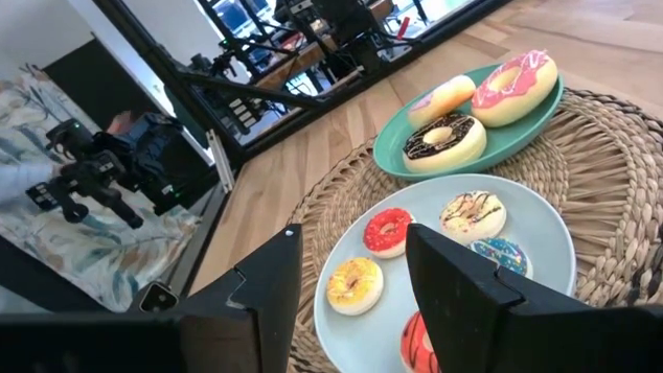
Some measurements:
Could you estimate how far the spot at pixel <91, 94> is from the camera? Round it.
I'd say 285 cm.
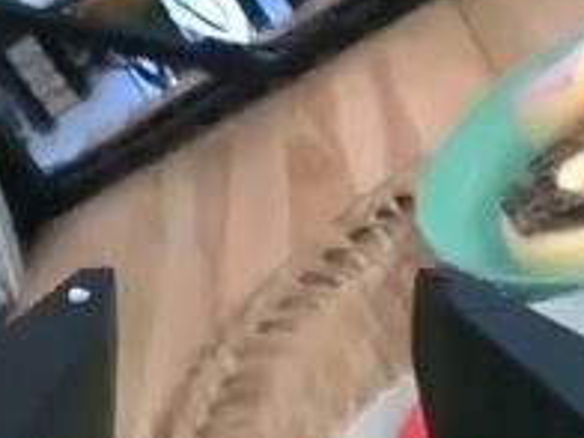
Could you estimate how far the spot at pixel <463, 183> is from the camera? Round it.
I'd say 45 cm.
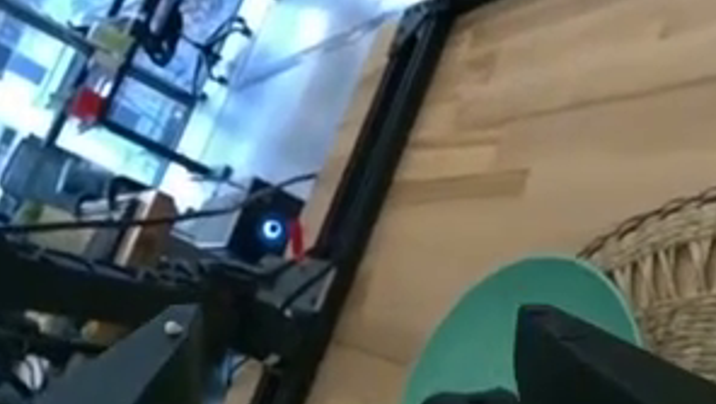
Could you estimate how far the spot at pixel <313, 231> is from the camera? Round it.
I'd say 82 cm.
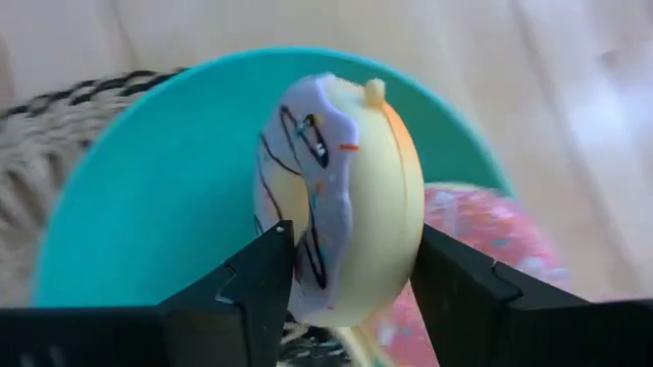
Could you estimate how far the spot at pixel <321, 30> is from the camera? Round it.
I'd say 18 cm.
